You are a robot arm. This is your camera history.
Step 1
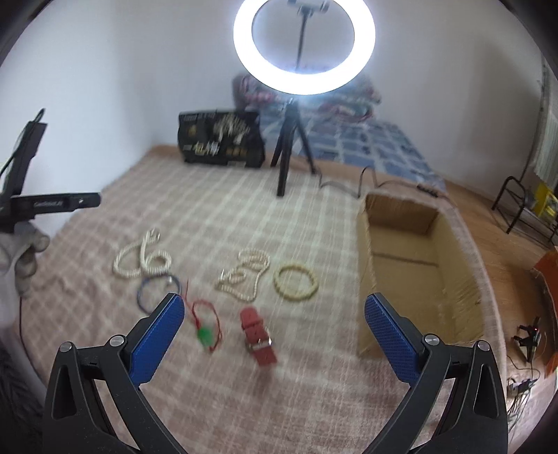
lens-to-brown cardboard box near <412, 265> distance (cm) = 29.3
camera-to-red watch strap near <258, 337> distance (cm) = 17.7
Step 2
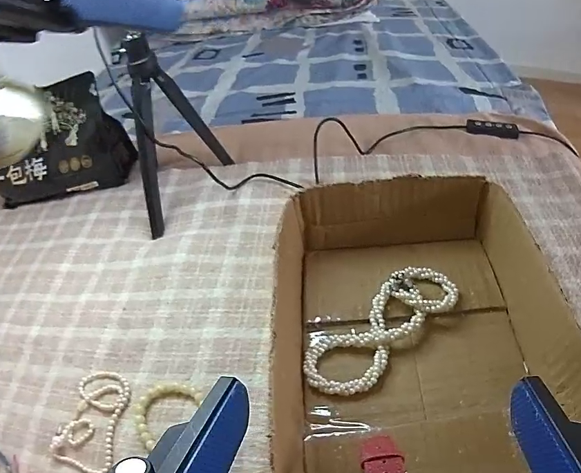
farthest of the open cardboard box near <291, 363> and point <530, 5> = point <530, 5>
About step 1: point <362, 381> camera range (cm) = 18.0
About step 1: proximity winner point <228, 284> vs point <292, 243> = point <228, 284>
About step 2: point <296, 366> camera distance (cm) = 26.4
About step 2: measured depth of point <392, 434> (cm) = 22.9
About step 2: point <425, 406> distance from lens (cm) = 24.0
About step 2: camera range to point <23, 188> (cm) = 50.2
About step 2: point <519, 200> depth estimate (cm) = 38.3
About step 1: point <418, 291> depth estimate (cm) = 25.8
